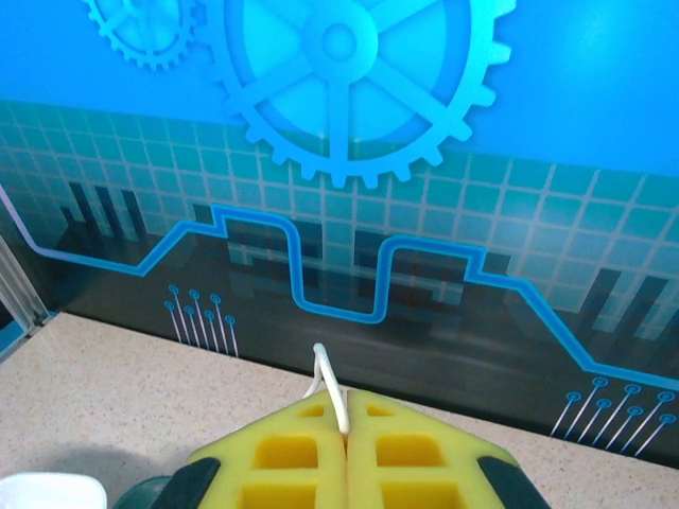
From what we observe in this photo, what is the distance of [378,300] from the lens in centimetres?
53.9

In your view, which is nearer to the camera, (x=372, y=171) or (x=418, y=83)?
(x=418, y=83)

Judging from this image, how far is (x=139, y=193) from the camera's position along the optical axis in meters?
0.546

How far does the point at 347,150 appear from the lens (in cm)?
42.8

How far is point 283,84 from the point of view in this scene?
0.405m

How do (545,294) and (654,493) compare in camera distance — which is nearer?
(545,294)

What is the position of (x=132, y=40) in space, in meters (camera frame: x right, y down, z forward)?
(-0.214, -0.223, 0.420)

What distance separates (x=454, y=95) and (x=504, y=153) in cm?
7.1

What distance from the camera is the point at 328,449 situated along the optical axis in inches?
2.61

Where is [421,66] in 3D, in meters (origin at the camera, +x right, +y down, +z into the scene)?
(0.071, -0.168, 0.361)

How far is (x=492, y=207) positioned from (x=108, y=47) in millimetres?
433

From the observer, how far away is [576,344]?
49.0 centimetres

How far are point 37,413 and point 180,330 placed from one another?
23.0 centimetres

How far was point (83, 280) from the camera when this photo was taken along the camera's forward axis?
0.702 m

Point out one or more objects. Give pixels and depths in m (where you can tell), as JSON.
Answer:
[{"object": "blue back wall", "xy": [340, 159], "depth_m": 0.437}, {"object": "whitish-cream cable", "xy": [330, 373]}]

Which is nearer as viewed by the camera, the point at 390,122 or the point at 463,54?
the point at 463,54

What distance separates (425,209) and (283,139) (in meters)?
0.169

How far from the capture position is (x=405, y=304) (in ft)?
1.743
